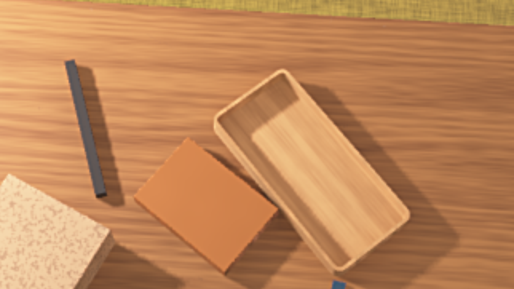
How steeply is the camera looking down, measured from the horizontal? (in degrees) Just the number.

69

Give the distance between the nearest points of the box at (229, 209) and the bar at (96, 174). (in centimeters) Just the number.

3.3

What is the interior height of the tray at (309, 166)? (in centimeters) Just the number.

2.3

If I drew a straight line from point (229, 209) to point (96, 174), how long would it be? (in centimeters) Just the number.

15.9

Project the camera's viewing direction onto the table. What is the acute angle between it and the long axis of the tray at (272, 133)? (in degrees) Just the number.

41

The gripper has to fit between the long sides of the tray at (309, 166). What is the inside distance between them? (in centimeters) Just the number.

10.1

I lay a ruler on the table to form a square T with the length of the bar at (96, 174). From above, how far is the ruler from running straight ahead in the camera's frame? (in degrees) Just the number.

74

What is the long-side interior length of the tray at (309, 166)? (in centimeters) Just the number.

22.5

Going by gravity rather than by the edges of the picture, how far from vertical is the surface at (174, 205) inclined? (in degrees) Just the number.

90

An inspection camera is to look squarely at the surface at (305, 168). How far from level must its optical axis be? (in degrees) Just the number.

90

